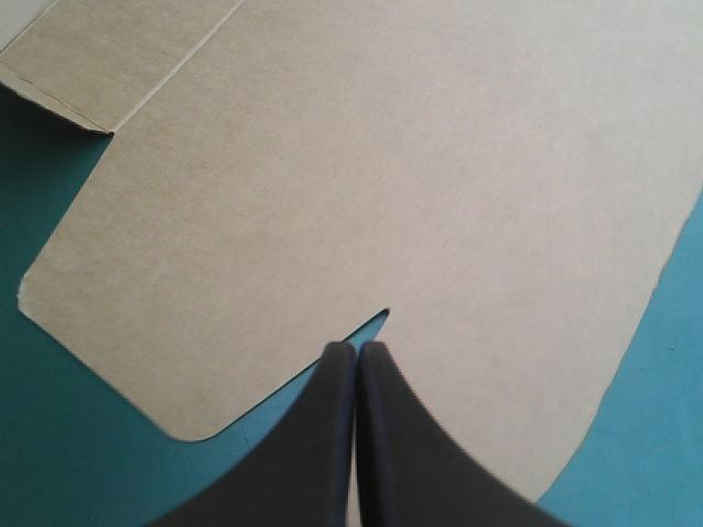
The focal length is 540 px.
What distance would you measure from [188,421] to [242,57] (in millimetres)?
203

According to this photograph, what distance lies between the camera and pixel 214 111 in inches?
11.86

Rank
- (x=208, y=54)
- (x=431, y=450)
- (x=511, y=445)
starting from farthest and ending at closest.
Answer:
(x=208, y=54) > (x=511, y=445) > (x=431, y=450)

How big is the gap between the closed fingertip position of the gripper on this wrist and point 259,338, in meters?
0.13

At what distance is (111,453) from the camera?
0.22m

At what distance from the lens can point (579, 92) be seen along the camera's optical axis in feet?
1.04

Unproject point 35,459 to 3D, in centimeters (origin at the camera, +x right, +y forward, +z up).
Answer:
(-12.6, 21.9, -8.9)

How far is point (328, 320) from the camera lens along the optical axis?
0.25 metres

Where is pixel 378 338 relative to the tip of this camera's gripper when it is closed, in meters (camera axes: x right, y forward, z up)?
(0.011, 0.126, -0.014)

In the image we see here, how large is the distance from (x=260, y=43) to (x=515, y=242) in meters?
0.19

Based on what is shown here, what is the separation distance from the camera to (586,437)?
23.4 cm

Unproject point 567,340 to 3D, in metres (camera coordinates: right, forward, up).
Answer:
(0.100, 0.252, -0.048)

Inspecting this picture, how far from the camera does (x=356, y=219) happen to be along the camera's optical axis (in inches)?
10.89

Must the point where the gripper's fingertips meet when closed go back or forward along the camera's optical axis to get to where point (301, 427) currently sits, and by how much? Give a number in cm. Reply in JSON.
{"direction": "back", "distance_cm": 3.9}

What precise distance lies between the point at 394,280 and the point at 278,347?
0.06 meters

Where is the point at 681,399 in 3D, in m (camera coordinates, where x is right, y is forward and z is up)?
(0.147, 0.244, -0.072)

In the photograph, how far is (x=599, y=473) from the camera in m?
0.23

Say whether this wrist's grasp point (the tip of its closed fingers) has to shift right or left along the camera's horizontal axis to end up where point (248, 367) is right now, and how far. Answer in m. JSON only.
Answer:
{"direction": "left", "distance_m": 0.046}

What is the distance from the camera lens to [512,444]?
0.23 m

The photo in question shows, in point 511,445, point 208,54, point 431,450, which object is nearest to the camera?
point 431,450

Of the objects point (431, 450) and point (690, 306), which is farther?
point (690, 306)

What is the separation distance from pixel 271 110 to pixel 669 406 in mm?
243

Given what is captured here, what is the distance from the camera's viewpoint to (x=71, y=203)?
0.27 meters

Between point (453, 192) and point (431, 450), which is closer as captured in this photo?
point (431, 450)

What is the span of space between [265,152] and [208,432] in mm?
143

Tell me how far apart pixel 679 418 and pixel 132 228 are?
266 mm
